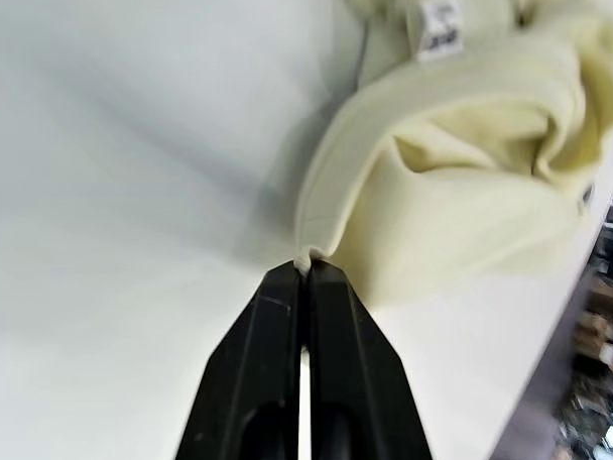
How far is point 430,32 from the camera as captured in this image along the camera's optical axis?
0.373 ft

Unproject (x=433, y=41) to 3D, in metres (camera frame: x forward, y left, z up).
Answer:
(0.115, -0.046, 0.068)

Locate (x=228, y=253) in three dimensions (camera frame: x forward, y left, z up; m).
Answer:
(0.115, 0.029, -0.009)

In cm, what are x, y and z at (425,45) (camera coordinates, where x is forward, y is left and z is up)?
(11.4, -4.3, 6.6)

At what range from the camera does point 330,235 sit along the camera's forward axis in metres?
0.096

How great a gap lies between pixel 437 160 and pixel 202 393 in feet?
0.351

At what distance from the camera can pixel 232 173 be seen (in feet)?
0.364

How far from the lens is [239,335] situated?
63 mm

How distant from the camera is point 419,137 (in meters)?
0.111

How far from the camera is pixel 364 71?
121 mm

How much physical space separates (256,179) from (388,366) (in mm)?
80

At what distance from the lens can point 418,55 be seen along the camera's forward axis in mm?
116

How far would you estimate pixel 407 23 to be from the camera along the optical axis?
0.115m

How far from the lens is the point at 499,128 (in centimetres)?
12.4
